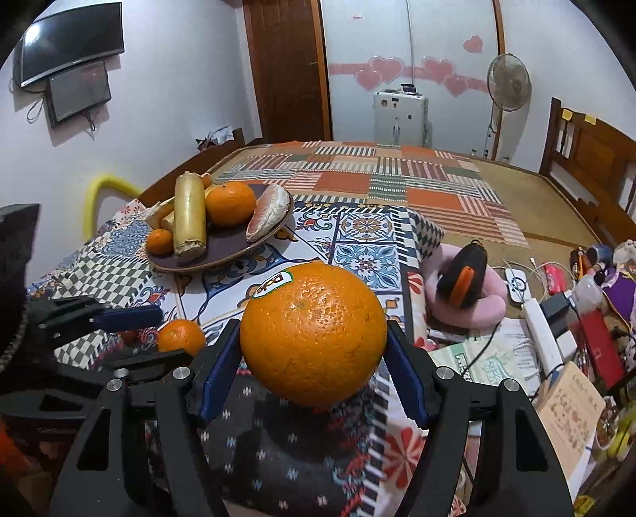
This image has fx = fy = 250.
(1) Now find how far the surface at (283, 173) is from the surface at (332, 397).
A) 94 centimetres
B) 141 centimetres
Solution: A) 94 centimetres
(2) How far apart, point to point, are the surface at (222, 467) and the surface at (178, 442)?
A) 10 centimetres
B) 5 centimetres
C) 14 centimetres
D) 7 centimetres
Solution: A) 10 centimetres
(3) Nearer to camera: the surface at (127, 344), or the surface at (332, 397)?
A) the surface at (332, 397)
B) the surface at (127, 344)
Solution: A) the surface at (332, 397)
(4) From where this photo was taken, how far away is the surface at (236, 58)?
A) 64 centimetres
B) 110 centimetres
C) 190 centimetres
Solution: C) 190 centimetres
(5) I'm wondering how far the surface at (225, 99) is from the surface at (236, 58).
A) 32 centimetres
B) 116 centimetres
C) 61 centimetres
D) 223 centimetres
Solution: C) 61 centimetres
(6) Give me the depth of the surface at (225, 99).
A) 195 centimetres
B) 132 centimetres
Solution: A) 195 centimetres
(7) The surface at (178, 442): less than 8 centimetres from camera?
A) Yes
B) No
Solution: A) Yes
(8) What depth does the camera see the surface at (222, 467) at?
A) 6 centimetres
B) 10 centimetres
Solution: B) 10 centimetres
